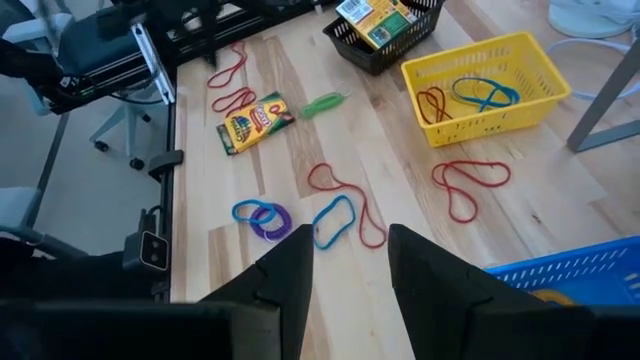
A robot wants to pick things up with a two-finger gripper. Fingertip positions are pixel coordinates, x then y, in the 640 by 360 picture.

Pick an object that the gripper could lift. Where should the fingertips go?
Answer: [[249, 232], [272, 198]]

